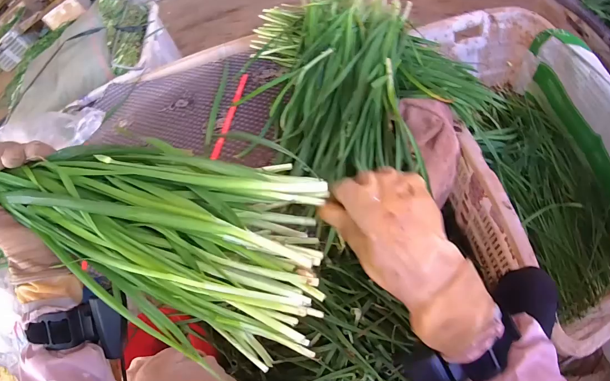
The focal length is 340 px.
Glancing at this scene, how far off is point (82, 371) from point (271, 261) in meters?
0.194

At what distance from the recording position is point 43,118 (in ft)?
2.256

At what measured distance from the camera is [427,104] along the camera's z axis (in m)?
0.518

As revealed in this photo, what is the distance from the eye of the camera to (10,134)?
59.0cm

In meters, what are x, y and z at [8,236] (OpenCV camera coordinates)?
(-0.251, 0.034, 0.211)

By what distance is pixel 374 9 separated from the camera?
0.550m

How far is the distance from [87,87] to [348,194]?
0.914 m

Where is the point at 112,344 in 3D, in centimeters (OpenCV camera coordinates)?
(-17.2, 14.2, 25.5)

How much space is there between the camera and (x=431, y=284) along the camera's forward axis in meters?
0.243

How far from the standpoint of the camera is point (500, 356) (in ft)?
0.726

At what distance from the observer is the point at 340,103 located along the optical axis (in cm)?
50.5

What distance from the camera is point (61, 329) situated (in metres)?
0.220

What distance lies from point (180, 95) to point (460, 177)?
1.940ft

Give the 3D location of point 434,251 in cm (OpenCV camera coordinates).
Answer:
(10.1, 4.3, 24.7)

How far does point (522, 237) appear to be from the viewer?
16.71 inches
